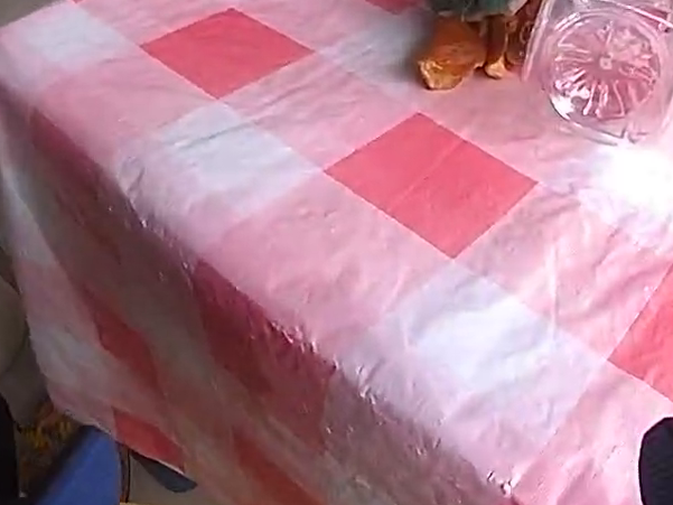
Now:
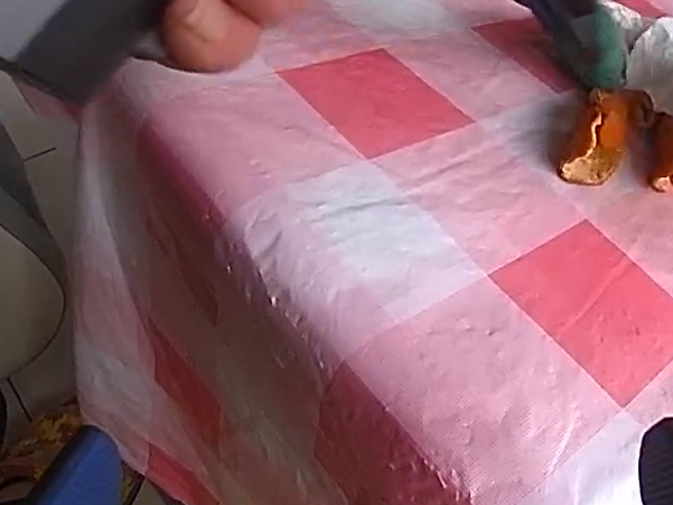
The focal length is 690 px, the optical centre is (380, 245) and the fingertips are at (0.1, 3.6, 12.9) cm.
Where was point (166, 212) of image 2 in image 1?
[66, 183]
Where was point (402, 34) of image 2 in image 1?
out of view
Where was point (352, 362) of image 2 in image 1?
[206, 256]
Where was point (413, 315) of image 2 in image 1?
[258, 209]
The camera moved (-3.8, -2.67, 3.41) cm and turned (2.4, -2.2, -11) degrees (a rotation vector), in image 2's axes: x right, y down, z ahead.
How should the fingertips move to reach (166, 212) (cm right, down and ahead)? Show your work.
Match in image 1: (66, 183)
Lens distortion: too large to triangulate
Depth ≈ 22.9 cm
Right of the camera ≈ -7.4 cm
Down from the camera ≈ -1.1 cm
Offset = (right, down, depth) - fingertips = (-7.4, -1.1, 22.9) - (0.1, 3.6, 12.9) = (-7.5, -4.7, 10.0) cm
If I closed now, would that point be between the fingertips? no
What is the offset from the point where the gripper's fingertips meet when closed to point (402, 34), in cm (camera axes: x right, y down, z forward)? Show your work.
Match in image 1: out of view, so can't triangulate
Depth ≈ 29.3 cm
Right of the camera ≈ 1.0 cm
Down from the camera ≈ -9.3 cm
Offset = (right, down, depth) - fingertips = (1.0, -9.3, 29.3) - (0.1, 3.6, 12.9) = (0.9, -12.9, 16.4) cm
If I closed now, would that point be between the fingertips? no
